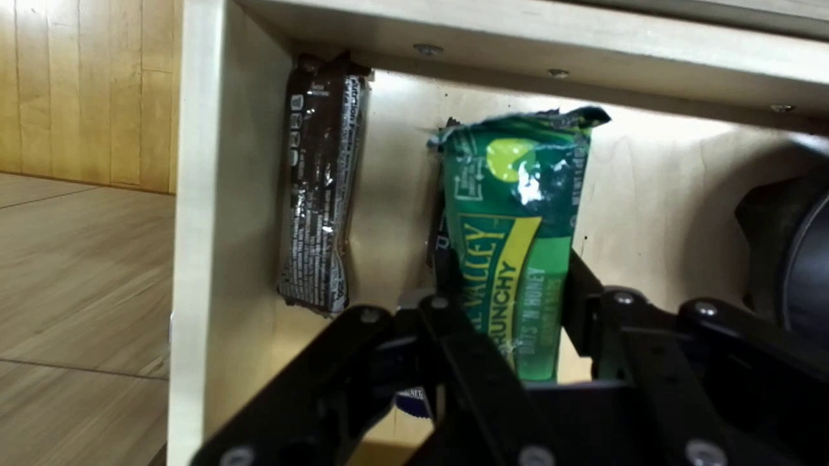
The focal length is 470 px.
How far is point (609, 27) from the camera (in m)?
0.147
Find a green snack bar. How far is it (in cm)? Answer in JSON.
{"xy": [511, 195], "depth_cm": 13.7}
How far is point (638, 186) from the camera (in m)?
0.250
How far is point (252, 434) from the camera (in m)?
0.083
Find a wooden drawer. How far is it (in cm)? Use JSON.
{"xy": [195, 259], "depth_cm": 17.0}
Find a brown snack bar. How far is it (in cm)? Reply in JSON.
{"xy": [317, 188], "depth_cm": 22.7}
